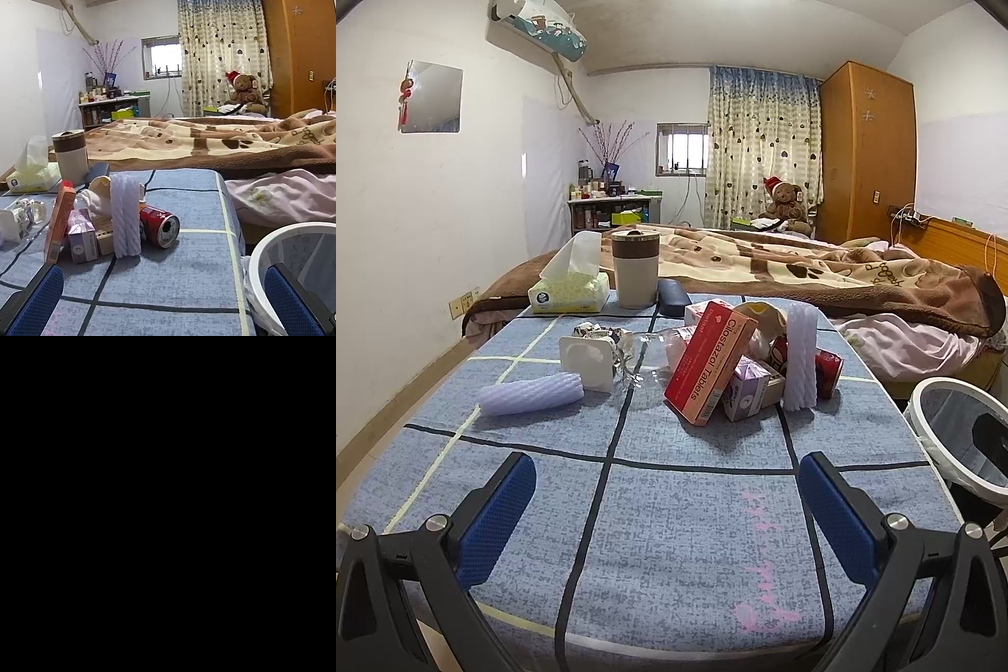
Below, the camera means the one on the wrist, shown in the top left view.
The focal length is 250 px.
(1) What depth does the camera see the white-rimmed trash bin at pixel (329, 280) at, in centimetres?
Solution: The white-rimmed trash bin at pixel (329, 280) sits about 33.1 centimetres away.
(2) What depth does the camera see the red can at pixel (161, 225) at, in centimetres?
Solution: The red can at pixel (161, 225) sits about 32.4 centimetres away.
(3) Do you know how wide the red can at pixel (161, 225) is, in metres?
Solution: That'd be about 0.057 metres.
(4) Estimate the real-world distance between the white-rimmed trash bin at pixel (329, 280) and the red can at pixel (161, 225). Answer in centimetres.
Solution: About 30.4 centimetres, straight-line.
